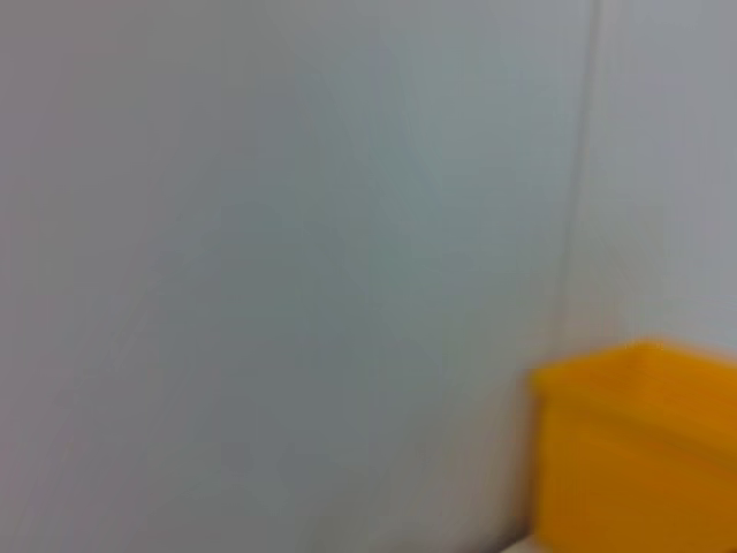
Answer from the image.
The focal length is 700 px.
Query: Estimate how far from the lens pixel column 77, row 28 is. In centimeters, please. Digits only.
Result: 25.1
Query: What's nearer the camera in this picture, pixel column 367, row 358 or pixel column 37, row 416?
Result: pixel column 37, row 416
Query: Estimate depth: pixel column 235, row 50. In centimeters, please. Digits only.
Result: 29.0
Query: camera to pixel column 206, row 459 distance pls
In centimeters, please. Digits only.
Result: 32.5
